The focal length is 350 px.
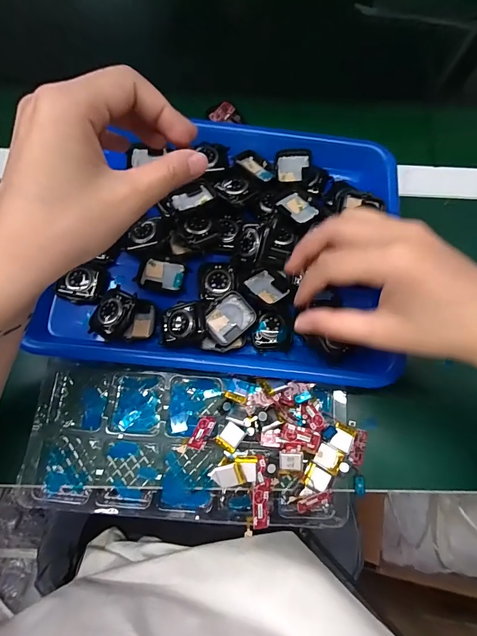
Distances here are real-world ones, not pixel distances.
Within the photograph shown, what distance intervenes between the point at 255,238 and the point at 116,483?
23.7 cm

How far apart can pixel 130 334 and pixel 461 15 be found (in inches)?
32.36

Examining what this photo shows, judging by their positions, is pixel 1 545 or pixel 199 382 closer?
pixel 199 382

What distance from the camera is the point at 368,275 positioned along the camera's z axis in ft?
0.653

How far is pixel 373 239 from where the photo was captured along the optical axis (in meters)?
0.200

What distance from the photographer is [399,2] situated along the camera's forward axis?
641mm

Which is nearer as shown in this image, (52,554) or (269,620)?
(269,620)

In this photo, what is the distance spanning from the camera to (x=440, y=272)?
0.185 m

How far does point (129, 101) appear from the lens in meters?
0.172

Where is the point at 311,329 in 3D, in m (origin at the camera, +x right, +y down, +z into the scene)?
(0.049, 0.008, 0.237)

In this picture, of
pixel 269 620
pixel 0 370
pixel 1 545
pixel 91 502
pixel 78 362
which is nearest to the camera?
pixel 0 370

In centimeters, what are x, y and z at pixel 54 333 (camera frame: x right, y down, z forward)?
(-16.2, 1.3, 30.6)

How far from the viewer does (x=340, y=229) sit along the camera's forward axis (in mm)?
219

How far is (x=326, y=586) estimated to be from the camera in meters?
0.265

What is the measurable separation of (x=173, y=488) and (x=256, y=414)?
0.093 meters

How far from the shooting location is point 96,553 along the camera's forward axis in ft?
1.266

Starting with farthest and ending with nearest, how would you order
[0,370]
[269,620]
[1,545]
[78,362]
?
[1,545], [78,362], [269,620], [0,370]

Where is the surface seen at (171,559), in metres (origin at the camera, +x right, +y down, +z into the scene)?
(-0.062, 0.223, 0.320)

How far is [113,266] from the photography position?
32.3 cm

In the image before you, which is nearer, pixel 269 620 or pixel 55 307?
pixel 269 620

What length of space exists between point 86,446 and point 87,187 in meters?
0.228

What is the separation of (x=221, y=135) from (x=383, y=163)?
0.532 ft

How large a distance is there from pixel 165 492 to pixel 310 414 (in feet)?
0.449
